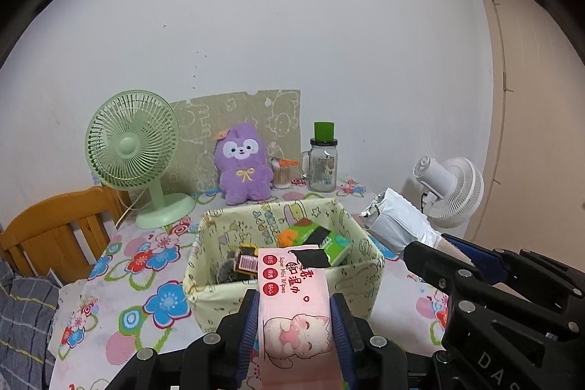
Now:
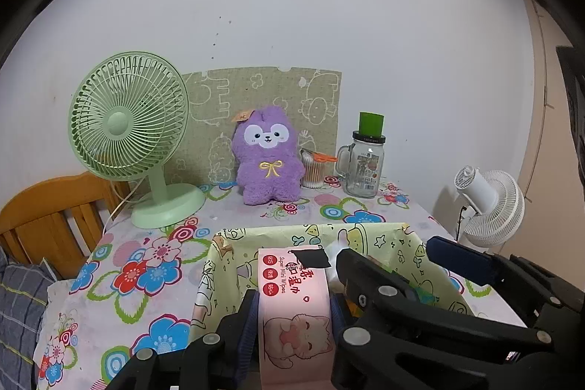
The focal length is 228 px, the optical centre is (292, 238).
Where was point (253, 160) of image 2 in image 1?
[231, 169]
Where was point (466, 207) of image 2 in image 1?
[427, 193]
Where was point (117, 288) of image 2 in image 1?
[130, 270]
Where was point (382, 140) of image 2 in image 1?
[335, 143]
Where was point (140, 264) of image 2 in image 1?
[147, 252]
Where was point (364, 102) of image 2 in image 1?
[322, 113]
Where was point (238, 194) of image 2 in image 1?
[221, 198]
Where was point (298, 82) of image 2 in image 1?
[264, 102]
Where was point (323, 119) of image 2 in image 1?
[287, 131]
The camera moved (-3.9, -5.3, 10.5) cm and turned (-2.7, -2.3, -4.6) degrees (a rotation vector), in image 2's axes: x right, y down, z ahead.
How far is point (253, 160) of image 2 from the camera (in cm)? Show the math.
Match in image 1: (231, 169)
Lens distortion: small
With the camera's turn undone = (231, 169) rotated by (2.7, 2.3, 4.6) degrees = (246, 153)
Shift in x = 246 − 253 = -7 px, too small to triangulate
Depth ≈ 41.6 cm
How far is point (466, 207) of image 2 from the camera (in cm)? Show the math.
Match in image 1: (427, 193)
Lens distortion: too large to triangulate
Depth ≈ 57.6 cm
